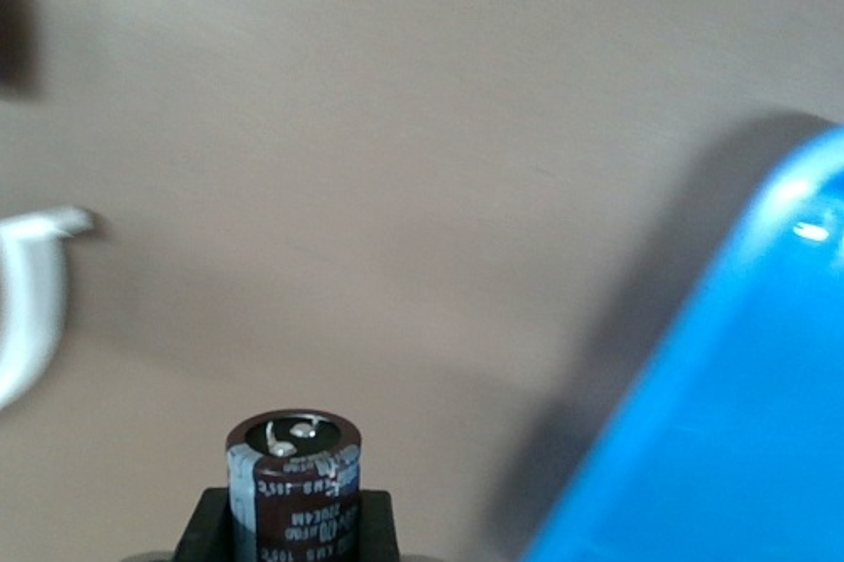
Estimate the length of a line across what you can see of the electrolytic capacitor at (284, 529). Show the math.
True size ≈ 2.7 cm
Edges: (233, 530), (357, 528)
Size in the image = √((357 − 233)² + (530 − 528)²) = 124 px
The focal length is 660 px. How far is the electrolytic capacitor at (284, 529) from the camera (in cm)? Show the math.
Distance = focal length × true size / size in the image = 660 × 2.7 / 124 = 14.4 cm
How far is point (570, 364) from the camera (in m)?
0.275
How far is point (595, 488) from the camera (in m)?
0.253
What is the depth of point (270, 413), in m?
0.154
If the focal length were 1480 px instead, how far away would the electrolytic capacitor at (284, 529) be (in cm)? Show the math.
Distance = focal length × true size / size in the image = 1480 × 2.7 / 124 = 32.2 cm
